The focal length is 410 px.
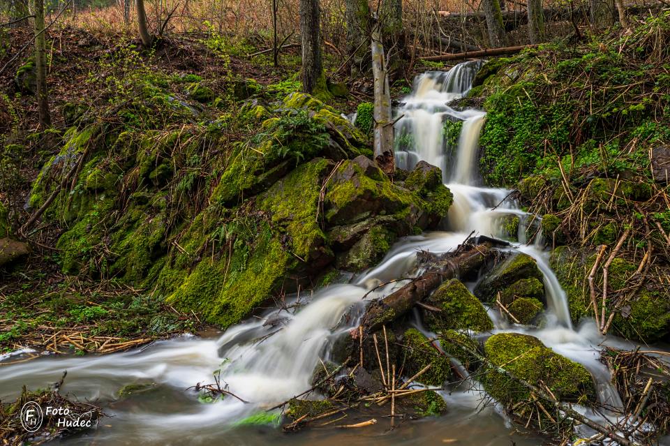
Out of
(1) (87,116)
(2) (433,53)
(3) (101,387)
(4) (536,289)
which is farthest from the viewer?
(2) (433,53)

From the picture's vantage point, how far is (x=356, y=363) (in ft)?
11.9

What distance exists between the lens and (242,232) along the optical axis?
17.9ft

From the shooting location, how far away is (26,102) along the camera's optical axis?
1023cm

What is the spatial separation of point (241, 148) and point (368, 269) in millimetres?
2726

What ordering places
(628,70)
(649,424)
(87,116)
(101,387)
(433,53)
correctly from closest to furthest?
(649,424) < (101,387) < (628,70) < (87,116) < (433,53)

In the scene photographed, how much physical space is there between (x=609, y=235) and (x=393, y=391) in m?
3.30

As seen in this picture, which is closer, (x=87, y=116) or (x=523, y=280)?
(x=523, y=280)

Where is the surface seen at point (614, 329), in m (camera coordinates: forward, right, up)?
(3.99, 2.72, -1.04)

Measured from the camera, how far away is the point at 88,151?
7441 millimetres

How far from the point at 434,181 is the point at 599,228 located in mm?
2274

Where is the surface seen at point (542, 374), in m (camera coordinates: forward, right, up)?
(3.27, 1.65, -1.20)

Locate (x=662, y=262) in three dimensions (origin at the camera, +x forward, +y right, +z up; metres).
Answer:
(4.34, 3.46, -0.41)

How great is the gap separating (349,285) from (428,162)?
4074 millimetres

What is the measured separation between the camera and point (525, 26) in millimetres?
13344

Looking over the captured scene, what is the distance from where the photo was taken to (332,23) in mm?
12586

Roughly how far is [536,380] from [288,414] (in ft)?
6.41

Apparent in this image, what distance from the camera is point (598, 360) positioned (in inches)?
142

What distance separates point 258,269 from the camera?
16.8 ft

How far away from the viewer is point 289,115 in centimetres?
607

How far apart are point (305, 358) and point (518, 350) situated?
1.90 meters

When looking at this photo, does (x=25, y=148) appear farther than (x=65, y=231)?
Yes

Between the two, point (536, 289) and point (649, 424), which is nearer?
point (649, 424)
